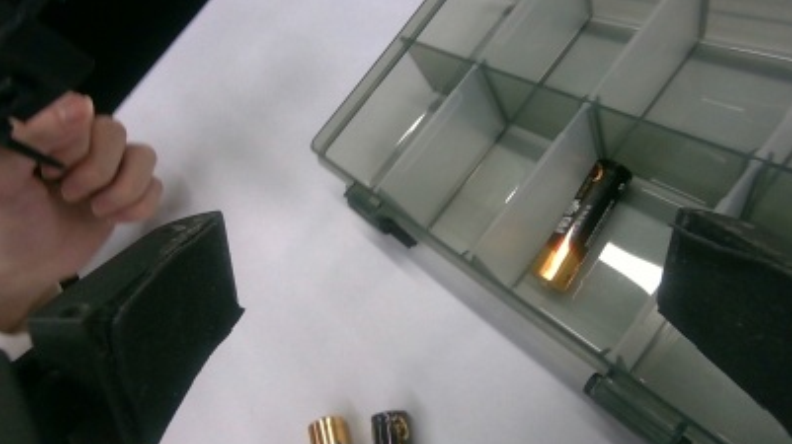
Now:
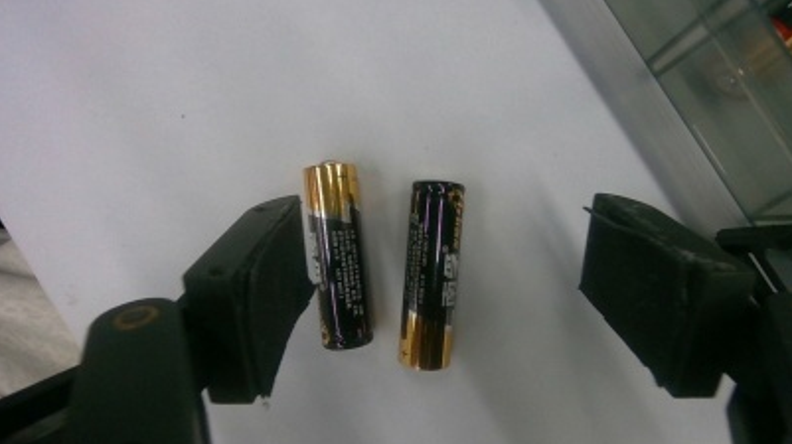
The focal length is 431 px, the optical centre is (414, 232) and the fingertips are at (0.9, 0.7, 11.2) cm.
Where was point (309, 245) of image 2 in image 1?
out of view
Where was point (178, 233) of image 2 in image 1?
out of view
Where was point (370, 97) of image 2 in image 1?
[348, 366]
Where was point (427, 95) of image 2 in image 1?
[379, 354]
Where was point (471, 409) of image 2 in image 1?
out of view
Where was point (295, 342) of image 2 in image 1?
out of view
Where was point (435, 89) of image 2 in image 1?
[383, 349]
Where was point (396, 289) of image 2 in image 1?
out of view
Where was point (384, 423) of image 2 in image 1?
out of view
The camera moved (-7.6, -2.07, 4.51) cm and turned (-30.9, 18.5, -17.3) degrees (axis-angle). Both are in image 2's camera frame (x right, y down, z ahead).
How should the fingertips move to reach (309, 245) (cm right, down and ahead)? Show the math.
Same point in image 1: out of view, so can't triangulate
Depth: about 11.7 cm
Right of the camera = (x - centre x) * depth / focal length = (309 - 414) * 11.7 / 431 = -2.9 cm
Down from the camera = (y - centre y) * depth / focal length = (245 - 232) * 11.7 / 431 = 0.4 cm
From the fingertips = (right, down, depth) - fingertips = (-2.9, 0.4, 11.7) - (0.9, 0.7, 11.2) = (-3.8, -0.3, 0.5) cm
Would the fingertips close on that exact spot? maybe
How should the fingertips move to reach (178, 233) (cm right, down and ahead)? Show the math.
Same point in image 1: out of view, so can't triangulate
Depth: about 13.0 cm
Right of the camera = (x - centre x) * depth / focal length = (178 - 414) * 13.0 / 431 = -7.1 cm
Down from the camera = (y - centre y) * depth / focal length = (233 - 232) * 13.0 / 431 = 0.0 cm
From the fingertips = (right, down, depth) - fingertips = (-7.1, 0.0, 13.0) - (0.9, 0.7, 11.2) = (-8.0, -0.7, 1.8) cm
Would the fingertips close on that exact spot? no
